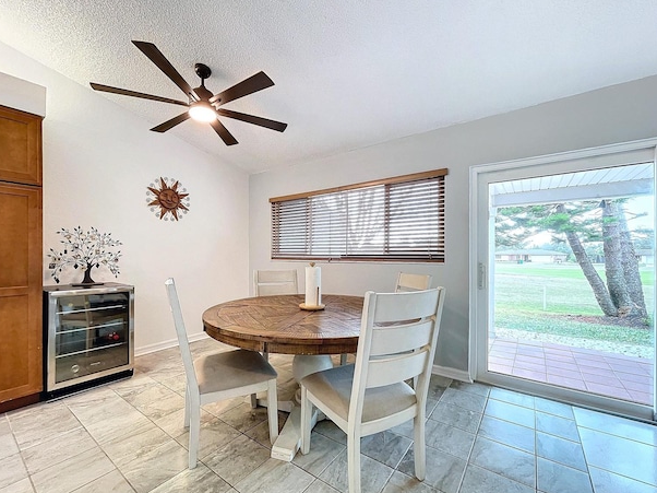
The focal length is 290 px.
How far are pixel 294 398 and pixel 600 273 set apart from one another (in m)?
2.56

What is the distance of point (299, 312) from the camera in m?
1.93

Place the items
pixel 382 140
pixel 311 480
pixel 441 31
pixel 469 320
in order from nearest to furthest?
pixel 311 480 → pixel 441 31 → pixel 469 320 → pixel 382 140

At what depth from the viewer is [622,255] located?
2193mm

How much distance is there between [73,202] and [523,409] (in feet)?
14.3

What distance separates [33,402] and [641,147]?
4857 millimetres

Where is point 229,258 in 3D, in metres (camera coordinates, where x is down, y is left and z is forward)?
(0.18, 1.48, 4.24)

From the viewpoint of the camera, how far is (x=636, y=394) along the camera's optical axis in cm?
212

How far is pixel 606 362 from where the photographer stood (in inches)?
90.6

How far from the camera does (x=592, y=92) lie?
220cm

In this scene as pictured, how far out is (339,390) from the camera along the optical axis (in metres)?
1.45

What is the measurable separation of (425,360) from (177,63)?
9.56ft

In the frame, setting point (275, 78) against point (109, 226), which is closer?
point (275, 78)

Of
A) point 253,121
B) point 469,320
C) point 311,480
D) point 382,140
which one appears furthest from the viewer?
point 382,140

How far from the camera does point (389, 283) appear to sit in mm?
3143

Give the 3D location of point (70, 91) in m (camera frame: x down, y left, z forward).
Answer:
(-1.53, 2.56, 2.80)

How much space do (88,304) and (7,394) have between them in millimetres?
752

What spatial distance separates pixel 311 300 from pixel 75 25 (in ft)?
9.26

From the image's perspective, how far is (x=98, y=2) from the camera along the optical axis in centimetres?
201

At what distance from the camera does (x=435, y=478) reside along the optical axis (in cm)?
147

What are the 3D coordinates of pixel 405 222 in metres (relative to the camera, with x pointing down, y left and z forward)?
(-0.25, -0.81, 3.07)

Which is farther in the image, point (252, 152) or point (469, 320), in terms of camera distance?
point (252, 152)

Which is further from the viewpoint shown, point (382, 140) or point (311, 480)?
point (382, 140)
